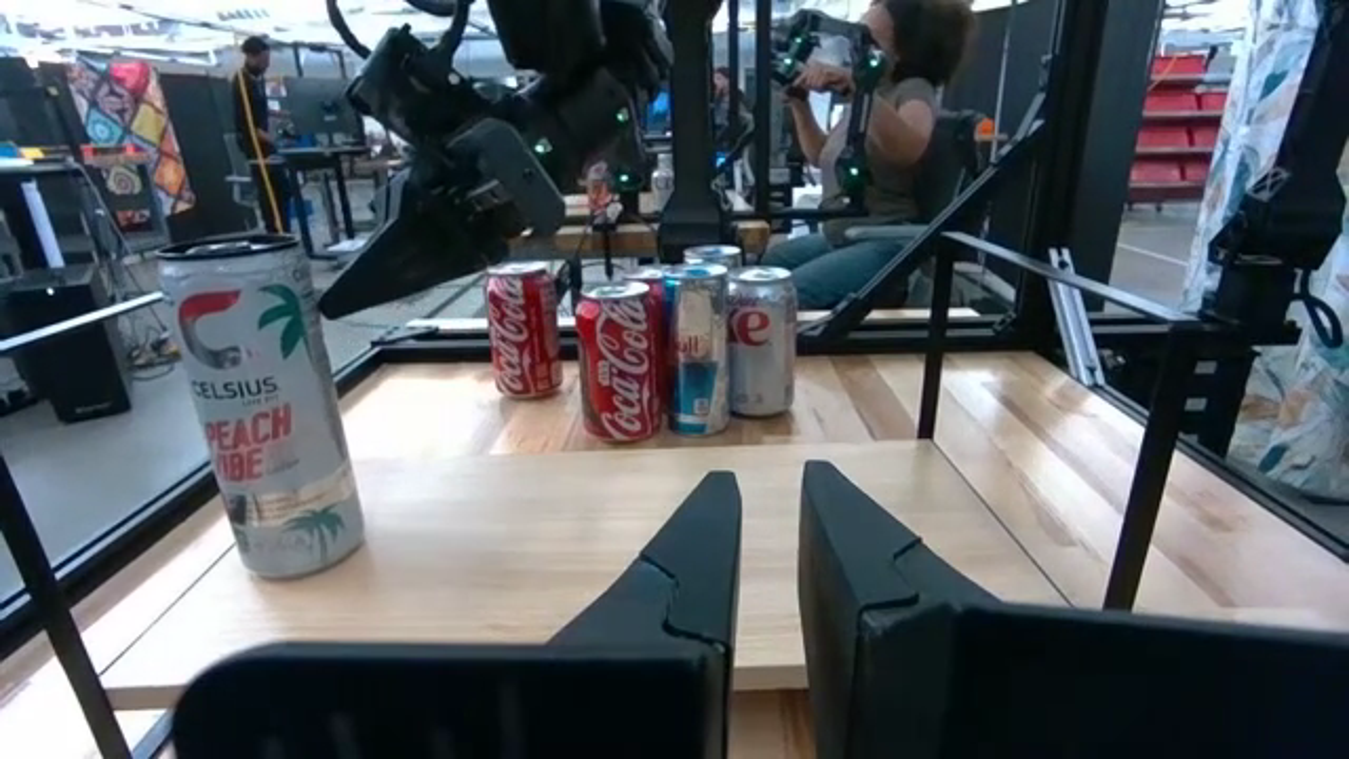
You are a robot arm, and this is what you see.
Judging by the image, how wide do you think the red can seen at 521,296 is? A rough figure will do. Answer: Approx. 6 centimetres.
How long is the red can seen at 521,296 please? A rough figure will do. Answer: Approx. 13 centimetres.
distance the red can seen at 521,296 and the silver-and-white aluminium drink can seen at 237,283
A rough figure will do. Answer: Approx. 34 centimetres.
